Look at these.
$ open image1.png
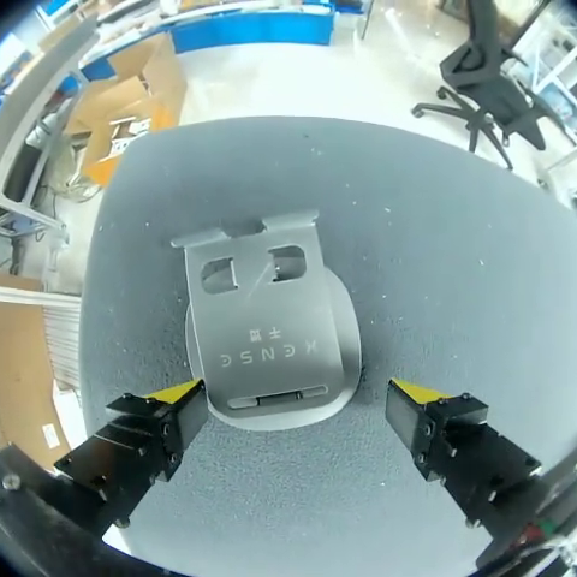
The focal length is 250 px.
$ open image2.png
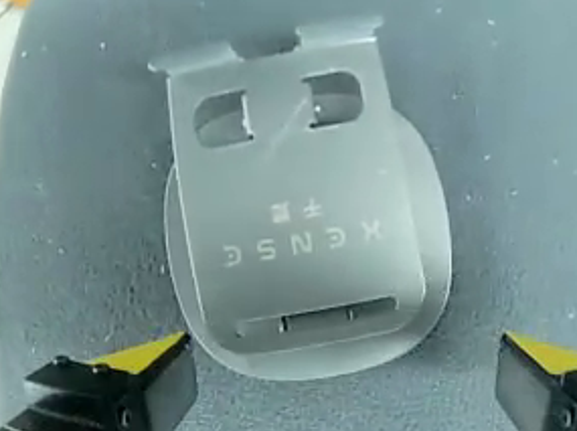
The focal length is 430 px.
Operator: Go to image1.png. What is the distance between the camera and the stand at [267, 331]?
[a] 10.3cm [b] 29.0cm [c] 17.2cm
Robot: [a]
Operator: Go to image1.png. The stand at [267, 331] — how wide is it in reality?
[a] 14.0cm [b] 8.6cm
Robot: [b]
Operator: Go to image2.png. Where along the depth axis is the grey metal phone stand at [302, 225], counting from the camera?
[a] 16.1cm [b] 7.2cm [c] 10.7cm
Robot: [c]
